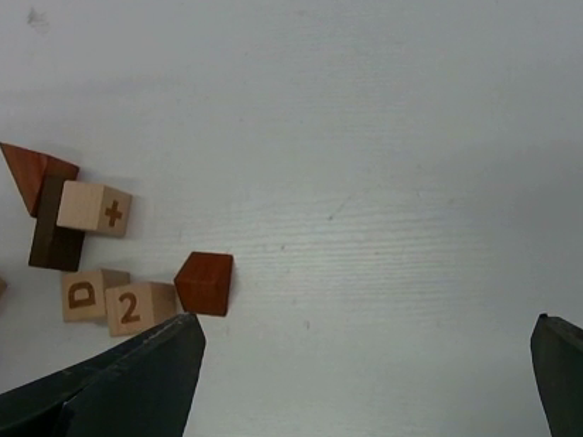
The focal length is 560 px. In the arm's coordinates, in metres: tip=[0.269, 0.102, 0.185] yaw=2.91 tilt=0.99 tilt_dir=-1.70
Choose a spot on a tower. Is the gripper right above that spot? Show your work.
Tower: pixel (58, 243)
Going straight down, the gripper lands at: (417, 323)
Gap right in the picture ≈ -0.226 m
Gap up in the picture ≈ 0.053 m
Picture right, in the arm's axes = (cos(yaw), sin(yaw)) = (cos(2.91), sin(2.91)) = (-0.973, 0.230)
Picture up, in the arm's axes = (-sin(yaw), cos(yaw)) = (-0.230, -0.973)
Move = gap right * picture right + gap up * picture up = -0.226 * (-0.973, 0.230) + 0.053 * (-0.230, -0.973) = (0.208, -0.104) m
New position = tip + move = (0.269, 0.102) + (0.208, -0.104) = (0.477, -0.002) m
Length of the move = sqrt(0.208^2 + (-0.104)^2) = 0.233 m
Lined up (within 0.02 m)? 0.233 >= 0.02, so no
